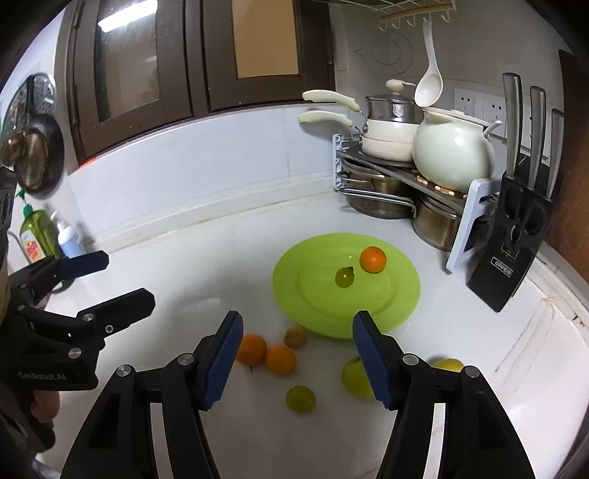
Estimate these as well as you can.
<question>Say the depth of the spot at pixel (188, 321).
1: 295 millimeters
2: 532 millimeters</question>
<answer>1</answer>
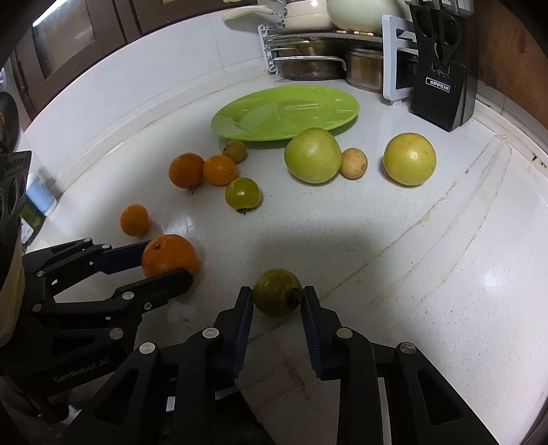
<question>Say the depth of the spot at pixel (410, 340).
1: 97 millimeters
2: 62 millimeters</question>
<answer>1</answer>
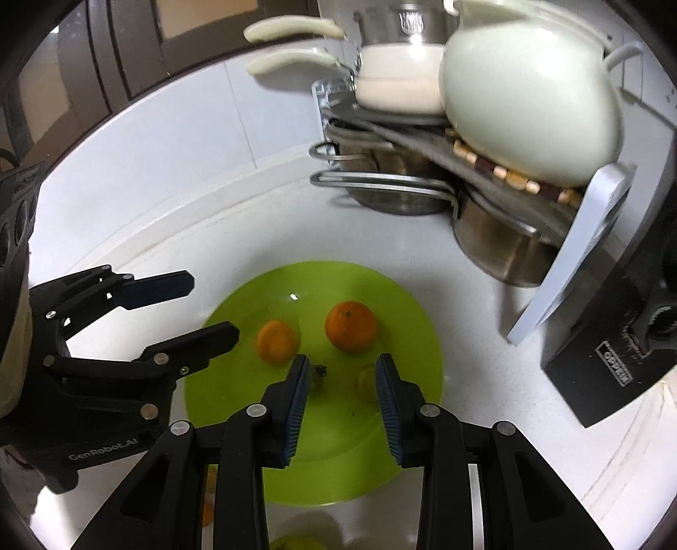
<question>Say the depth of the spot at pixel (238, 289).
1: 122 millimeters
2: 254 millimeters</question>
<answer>2</answer>
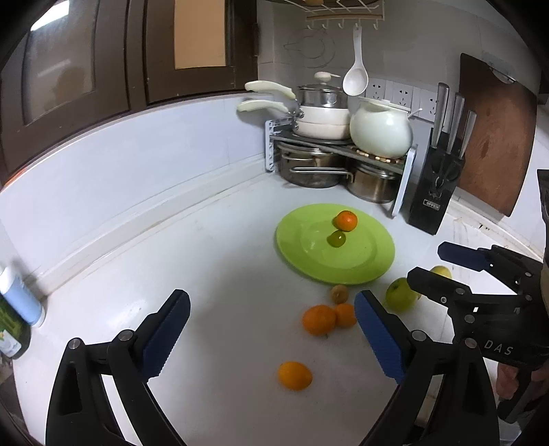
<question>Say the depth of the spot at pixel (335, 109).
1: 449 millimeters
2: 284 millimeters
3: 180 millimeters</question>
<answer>1</answer>
